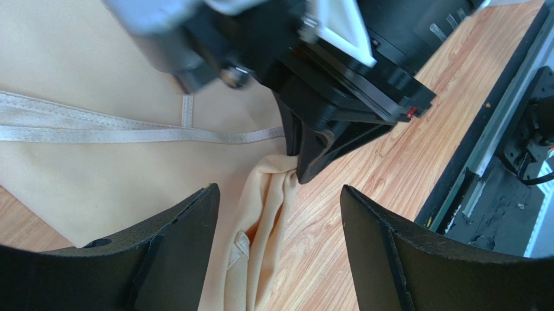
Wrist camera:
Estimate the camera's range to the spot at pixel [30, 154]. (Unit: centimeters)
~17.3 cm

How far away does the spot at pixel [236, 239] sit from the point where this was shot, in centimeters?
~19.0 cm

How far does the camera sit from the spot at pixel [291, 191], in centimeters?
~20.4 cm

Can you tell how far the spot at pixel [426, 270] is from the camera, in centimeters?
~6.3 cm

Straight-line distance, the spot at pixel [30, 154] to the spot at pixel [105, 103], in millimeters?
~53 mm

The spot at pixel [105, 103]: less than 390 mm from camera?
Yep

